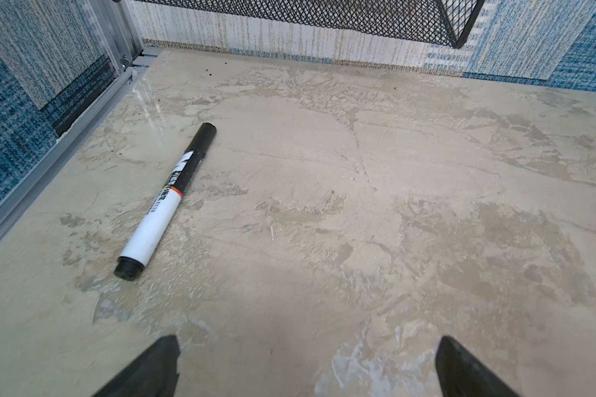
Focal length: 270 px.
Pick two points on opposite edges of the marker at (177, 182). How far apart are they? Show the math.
True size ~ 14.4 cm
Edges: (123, 279), (211, 124)
Apparent size = sqrt((211 - 123)**2 + (279 - 124)**2) = 178 px
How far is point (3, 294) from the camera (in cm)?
16.3
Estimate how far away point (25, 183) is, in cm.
27.6
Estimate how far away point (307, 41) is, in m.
0.385
